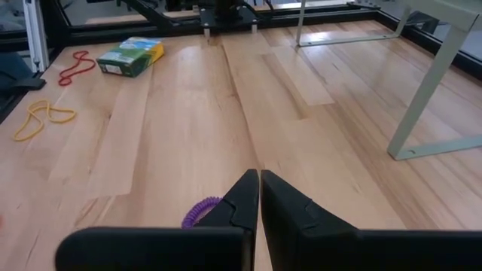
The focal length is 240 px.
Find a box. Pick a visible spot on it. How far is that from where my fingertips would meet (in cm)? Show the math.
Where the fingertips would meet: pixel (262, 179), depth: about 10.9 cm
Box: pixel (128, 59), depth: about 41.0 cm
Forward = object depth - fingertip depth = 41.0 - 10.9 = 30.1 cm
Right of the fingertips: about -19.7 cm
Down from the fingertips: about -15.0 cm
Distance = sqrt(forward^2 + right^2 + down^2) = sqrt(30.1^2 + (-19.7)^2 + (-15.0)^2) = 39.0 cm
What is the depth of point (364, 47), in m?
0.49
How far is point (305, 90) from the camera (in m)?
0.38
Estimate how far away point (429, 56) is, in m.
0.45
